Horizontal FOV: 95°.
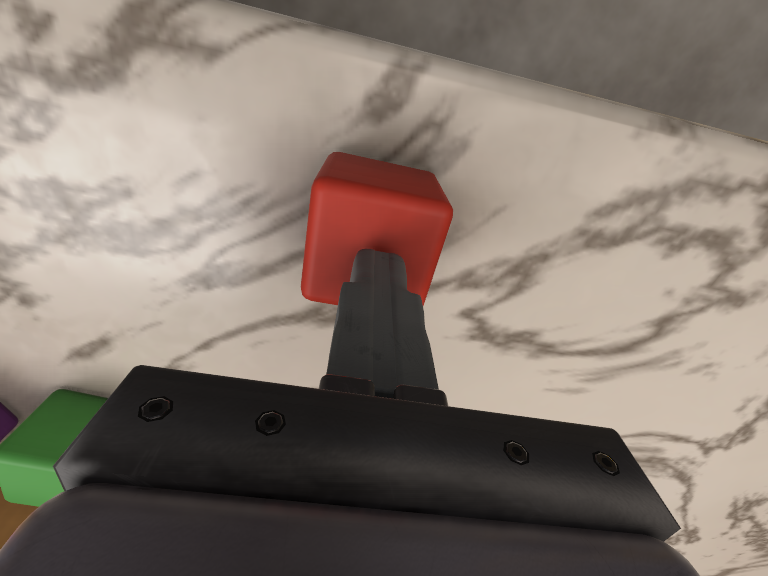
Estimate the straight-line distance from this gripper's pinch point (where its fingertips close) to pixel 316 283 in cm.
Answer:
2.7

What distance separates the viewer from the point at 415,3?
0.74 m

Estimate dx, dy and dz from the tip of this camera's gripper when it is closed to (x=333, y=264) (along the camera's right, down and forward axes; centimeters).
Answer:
(-1.8, -0.7, 0.2)

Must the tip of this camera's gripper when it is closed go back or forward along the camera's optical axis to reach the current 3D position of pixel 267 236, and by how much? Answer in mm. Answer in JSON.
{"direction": "forward", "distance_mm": 58}

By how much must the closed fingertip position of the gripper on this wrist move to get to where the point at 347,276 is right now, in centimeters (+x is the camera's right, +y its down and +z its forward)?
(-1.2, -0.1, 0.5)

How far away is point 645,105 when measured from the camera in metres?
0.84

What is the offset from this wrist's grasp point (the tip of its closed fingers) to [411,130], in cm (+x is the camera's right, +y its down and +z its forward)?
(1.8, -7.7, 2.9)

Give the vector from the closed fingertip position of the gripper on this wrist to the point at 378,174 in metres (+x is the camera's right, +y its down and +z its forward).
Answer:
(0.001, -0.047, 0.006)

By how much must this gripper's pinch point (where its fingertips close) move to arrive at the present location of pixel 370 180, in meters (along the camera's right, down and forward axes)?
(-0.002, -0.041, -0.006)

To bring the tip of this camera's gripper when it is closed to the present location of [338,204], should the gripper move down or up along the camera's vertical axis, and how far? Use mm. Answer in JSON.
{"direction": "up", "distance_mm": 30}

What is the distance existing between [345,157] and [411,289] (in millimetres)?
73

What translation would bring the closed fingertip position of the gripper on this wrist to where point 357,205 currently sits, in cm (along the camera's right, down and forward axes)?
(-0.7, -2.9, -1.2)

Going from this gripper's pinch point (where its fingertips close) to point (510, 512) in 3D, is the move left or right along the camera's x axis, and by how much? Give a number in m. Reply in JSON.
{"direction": "right", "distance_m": 0.023}

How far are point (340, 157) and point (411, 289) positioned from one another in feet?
0.24

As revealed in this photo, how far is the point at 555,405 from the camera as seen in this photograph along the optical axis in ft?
0.97

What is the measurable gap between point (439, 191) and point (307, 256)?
0.07 metres

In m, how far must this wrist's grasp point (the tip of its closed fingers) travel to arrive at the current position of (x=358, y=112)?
0.09

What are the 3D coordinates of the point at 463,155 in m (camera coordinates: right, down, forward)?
(0.043, -0.071, 0.189)

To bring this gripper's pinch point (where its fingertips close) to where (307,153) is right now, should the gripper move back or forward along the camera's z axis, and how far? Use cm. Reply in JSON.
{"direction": "forward", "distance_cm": 3.4}

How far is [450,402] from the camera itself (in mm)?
291
